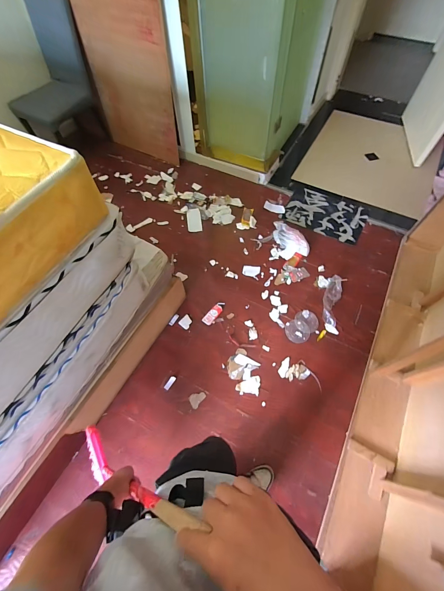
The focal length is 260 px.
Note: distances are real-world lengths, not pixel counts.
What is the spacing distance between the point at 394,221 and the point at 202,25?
1971mm

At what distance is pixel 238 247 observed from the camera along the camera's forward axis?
1767mm

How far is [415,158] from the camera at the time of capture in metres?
2.034

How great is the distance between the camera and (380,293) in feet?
5.139

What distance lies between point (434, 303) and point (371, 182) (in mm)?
1277

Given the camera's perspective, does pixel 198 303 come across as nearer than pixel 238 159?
Yes

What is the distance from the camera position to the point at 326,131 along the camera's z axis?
7.187 feet

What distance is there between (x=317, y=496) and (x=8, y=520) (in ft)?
4.039

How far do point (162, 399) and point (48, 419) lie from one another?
0.544m

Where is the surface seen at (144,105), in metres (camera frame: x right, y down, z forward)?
(-0.615, -1.519, 2.065)

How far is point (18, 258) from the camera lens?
598mm

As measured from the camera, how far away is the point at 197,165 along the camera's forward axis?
7.178 feet

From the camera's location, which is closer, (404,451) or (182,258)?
(404,451)

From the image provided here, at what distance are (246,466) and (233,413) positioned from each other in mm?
231

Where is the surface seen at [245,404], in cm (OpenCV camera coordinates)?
(11.7, 55.3, 130.7)

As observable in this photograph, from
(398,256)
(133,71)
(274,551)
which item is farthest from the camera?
(133,71)

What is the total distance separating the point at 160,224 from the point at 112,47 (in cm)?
127.9

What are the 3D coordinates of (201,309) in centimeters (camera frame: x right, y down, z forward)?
(-12.3, 8.7, 154.6)

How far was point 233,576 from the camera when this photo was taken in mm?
213

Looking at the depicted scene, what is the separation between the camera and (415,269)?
161.4 centimetres

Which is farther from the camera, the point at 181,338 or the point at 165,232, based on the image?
the point at 165,232

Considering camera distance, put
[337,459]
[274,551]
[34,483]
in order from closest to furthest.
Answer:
[274,551] → [34,483] → [337,459]

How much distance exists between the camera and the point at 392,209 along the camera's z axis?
2163 mm
